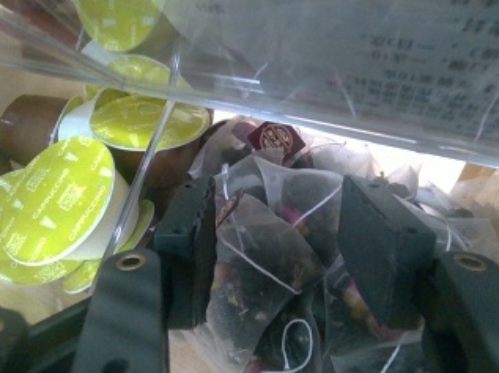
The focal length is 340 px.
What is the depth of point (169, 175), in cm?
14.5
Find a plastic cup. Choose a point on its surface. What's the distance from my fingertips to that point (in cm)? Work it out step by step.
Where the fingertips would meet: at (276, 203), depth ≈ 11.2 cm
Plastic cup: at (30, 117), depth ≈ 17.7 cm
Forward = object depth - fingertip depth = 17.7 - 11.2 = 6.5 cm
Right of the fingertips ≈ -12.3 cm
Down from the fingertips ≈ -4.1 cm
Straight-line distance = √(forward² + right² + down²) = √(6.5² + (-12.3)² + (-4.1)²) = 14.5 cm
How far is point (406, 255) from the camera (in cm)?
6.8
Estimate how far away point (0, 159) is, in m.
0.175
